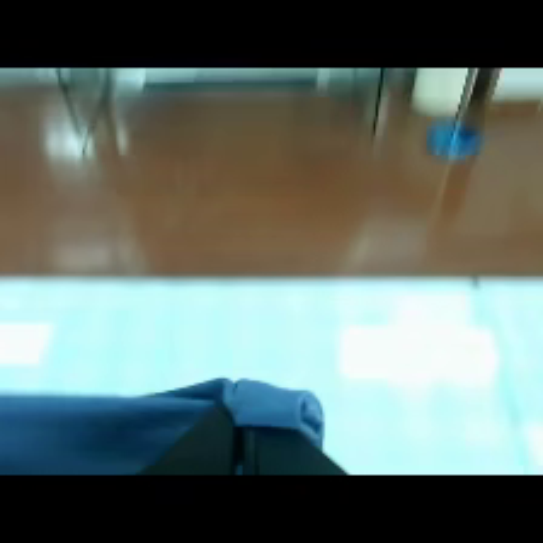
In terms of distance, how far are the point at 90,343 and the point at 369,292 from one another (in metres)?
0.451

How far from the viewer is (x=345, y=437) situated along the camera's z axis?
0.730 m

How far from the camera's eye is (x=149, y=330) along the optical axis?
869mm

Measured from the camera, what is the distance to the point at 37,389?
2.632 ft

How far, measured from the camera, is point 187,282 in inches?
36.84

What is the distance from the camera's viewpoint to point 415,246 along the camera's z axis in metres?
0.975

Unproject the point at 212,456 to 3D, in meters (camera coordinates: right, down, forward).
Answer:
(-0.006, 0.040, 0.141)

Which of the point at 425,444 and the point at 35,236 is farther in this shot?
the point at 35,236

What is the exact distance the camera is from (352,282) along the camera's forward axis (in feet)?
3.019

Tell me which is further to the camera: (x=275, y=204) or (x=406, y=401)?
(x=275, y=204)

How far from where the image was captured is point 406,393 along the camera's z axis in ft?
2.544

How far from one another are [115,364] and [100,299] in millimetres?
142

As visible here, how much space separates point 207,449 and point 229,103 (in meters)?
1.315

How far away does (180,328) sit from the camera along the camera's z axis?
2.850 feet

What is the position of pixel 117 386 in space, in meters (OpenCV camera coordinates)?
(-0.170, 0.122, 0.799)

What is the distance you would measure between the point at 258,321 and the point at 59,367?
0.308 meters

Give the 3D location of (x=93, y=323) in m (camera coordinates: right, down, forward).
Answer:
(-0.226, 0.035, 0.883)

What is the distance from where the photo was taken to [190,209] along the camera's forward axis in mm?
1068

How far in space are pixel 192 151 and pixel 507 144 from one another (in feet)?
2.200

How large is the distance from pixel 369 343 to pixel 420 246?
24.6 cm

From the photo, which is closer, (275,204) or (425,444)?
(425,444)
